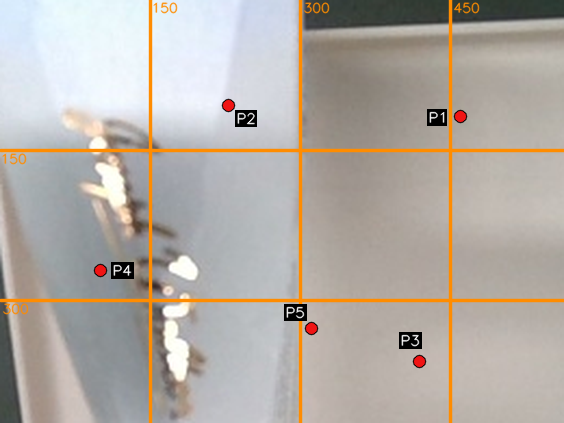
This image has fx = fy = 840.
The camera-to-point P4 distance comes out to 3.4 in.
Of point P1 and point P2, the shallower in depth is point P2.
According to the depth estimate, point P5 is 11.2 in from the camera.
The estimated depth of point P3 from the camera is 11.3 in.
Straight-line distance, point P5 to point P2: 8.0 in.
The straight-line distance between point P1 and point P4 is 8.4 in.
